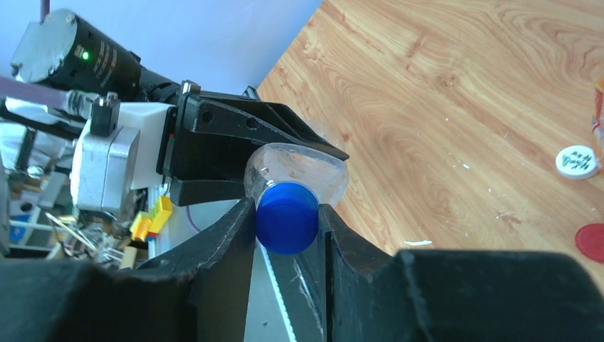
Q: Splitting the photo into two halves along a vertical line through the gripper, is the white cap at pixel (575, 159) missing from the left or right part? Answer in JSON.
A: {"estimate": "left"}
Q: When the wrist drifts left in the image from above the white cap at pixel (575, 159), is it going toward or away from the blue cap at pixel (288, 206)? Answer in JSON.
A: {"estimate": "toward"}
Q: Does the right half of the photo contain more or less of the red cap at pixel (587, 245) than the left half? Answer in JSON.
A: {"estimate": "more"}
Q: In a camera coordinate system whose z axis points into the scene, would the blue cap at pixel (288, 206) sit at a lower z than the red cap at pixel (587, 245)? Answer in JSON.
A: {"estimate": "yes"}
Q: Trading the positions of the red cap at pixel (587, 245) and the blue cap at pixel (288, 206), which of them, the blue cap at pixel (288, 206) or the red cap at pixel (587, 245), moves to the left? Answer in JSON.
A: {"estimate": "the red cap"}
